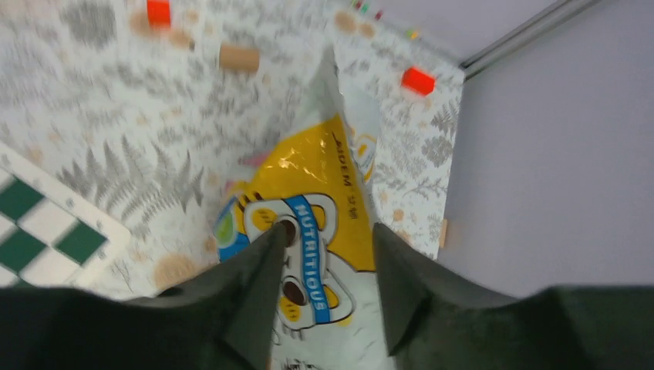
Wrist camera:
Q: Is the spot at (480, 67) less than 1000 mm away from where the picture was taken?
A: Yep.
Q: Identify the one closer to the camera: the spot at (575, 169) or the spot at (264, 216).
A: The spot at (264, 216).
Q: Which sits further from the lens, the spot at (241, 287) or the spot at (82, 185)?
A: The spot at (82, 185).
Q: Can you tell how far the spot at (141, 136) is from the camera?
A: 402 mm.
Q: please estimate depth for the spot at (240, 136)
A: 448 mm.
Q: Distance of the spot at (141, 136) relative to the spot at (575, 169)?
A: 537 mm.
